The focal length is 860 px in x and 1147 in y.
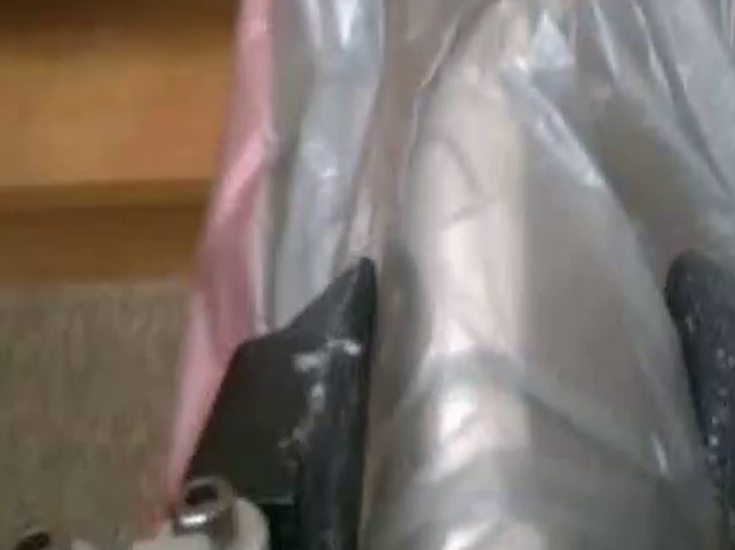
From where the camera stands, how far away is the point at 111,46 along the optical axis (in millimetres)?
464

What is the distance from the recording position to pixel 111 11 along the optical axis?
1.569ft

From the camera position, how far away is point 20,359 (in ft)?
1.454

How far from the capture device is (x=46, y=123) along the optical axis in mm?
439

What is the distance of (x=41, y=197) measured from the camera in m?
0.423

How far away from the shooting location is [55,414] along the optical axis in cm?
42.7

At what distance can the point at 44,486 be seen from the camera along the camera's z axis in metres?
0.409

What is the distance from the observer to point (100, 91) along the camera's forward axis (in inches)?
17.64

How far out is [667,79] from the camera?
0.408 feet
